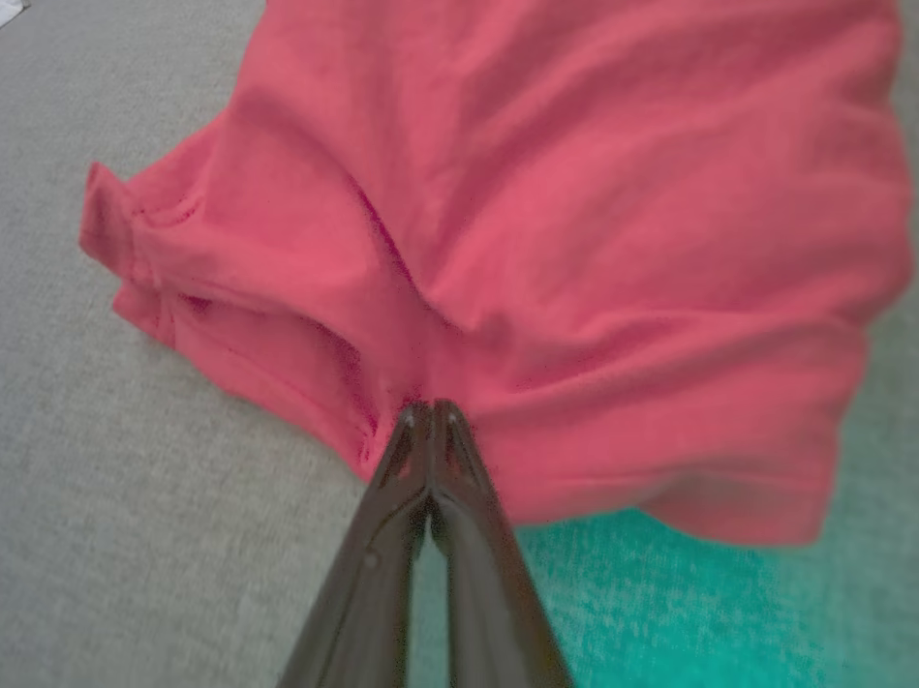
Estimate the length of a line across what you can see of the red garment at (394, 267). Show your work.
Real size ≈ 16.7 cm
Opposite edges: (108, 267), (910, 267)
Size in the image = 910 − 108 = 802 px
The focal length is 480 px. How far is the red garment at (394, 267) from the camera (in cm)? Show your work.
Depth = focal length × real size / size in the image = 480 × 16.7 / 802 = 10.0 cm
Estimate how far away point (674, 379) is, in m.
0.08
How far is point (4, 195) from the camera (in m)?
0.19
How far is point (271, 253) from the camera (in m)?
0.10
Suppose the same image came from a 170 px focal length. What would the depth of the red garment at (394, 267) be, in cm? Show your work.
Depth = focal length × real size / size in the image = 170 × 16.7 / 802 = 3.5 cm
